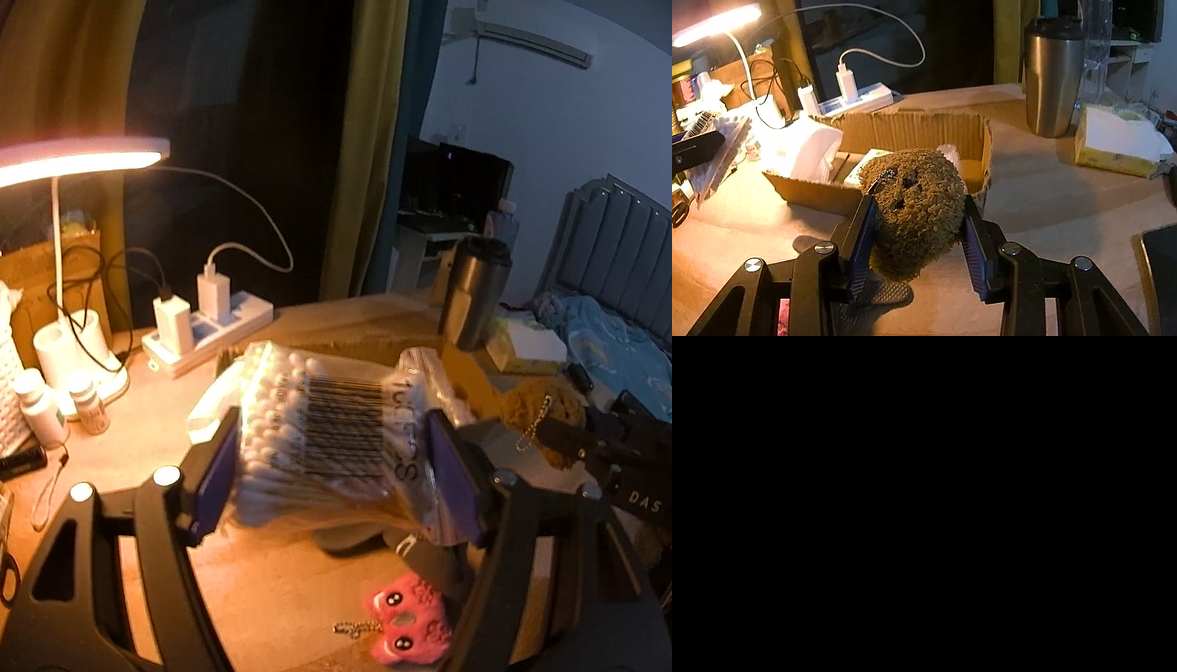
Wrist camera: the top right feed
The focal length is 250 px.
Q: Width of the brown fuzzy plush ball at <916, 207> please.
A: Roughly 3.9 centimeters
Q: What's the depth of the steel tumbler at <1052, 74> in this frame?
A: Roughly 27.6 centimeters
